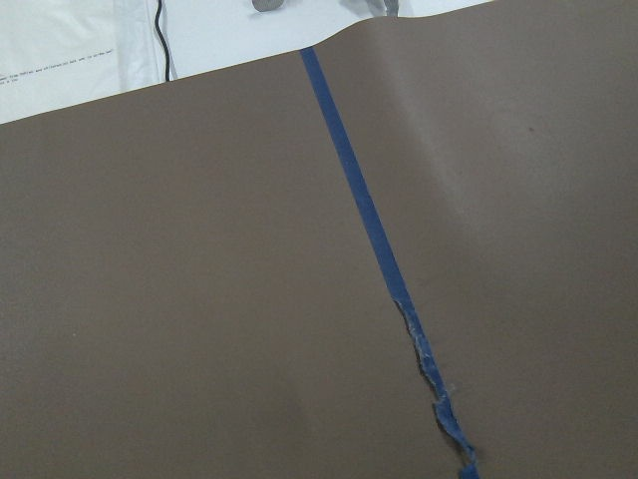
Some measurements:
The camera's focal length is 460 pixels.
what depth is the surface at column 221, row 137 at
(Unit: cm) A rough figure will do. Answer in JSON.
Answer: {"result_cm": 31}
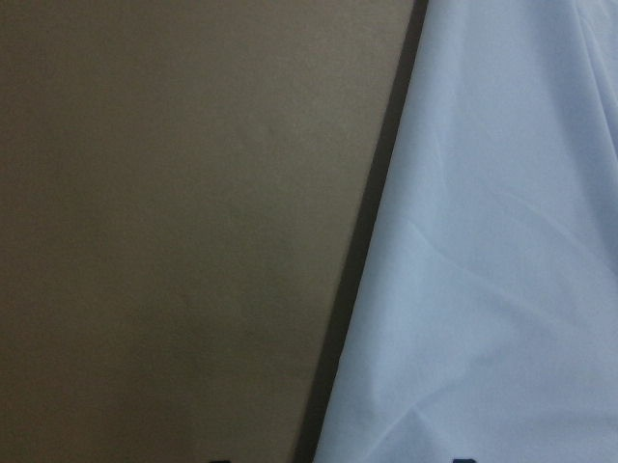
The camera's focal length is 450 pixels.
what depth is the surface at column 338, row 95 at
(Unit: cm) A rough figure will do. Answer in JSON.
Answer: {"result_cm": 21}
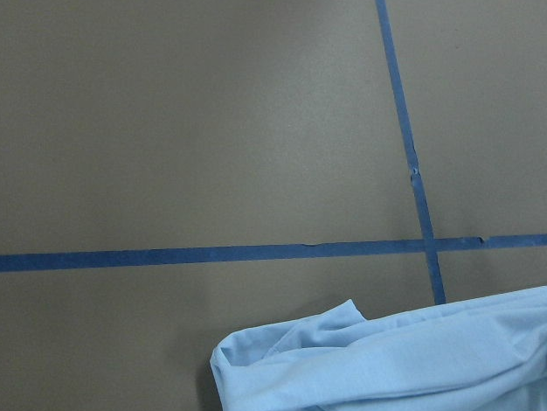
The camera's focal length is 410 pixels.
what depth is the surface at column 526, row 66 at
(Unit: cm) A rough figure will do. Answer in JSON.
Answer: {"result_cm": 40}
